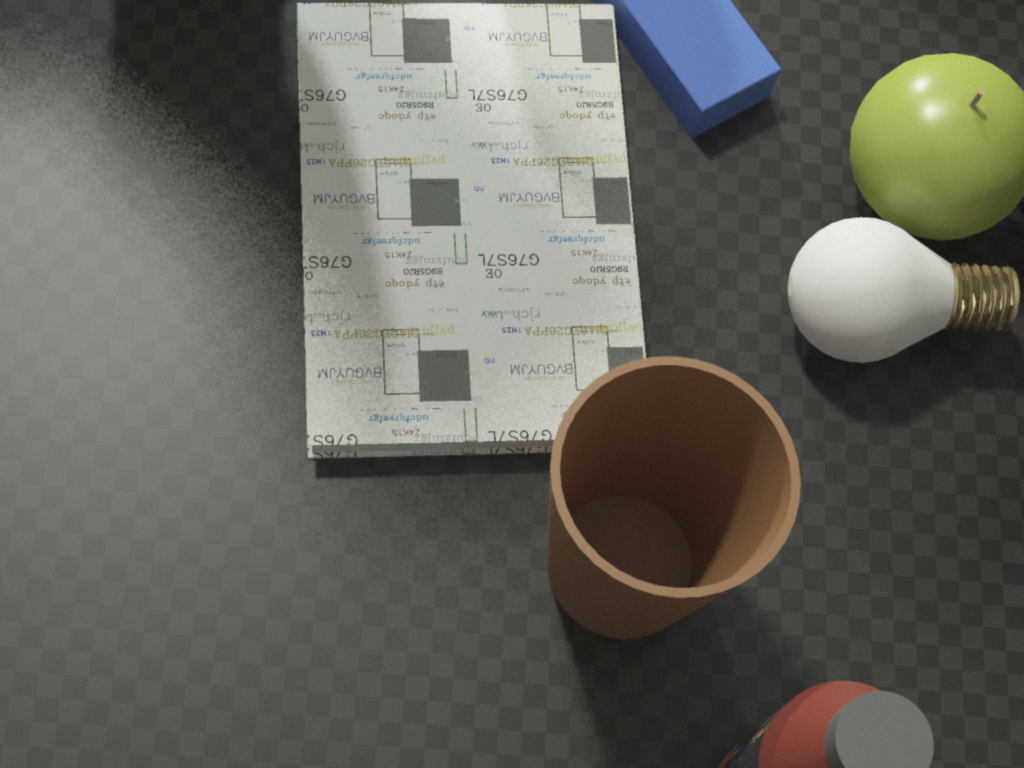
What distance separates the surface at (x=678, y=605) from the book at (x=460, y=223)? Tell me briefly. That's roughly 196 mm.
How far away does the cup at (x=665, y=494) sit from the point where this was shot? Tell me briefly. It's 698 mm away.
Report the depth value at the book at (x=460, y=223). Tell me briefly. Close to 729 mm.
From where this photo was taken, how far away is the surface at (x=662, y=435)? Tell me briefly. I'd estimate 662 mm.
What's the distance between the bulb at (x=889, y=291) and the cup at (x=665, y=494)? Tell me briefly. approx 112 mm
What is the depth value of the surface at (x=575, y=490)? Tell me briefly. 680 mm from the camera.
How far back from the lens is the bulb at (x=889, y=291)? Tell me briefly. Maybe 696 mm.
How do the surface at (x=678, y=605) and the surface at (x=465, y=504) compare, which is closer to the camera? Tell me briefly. Looks like the surface at (x=678, y=605).
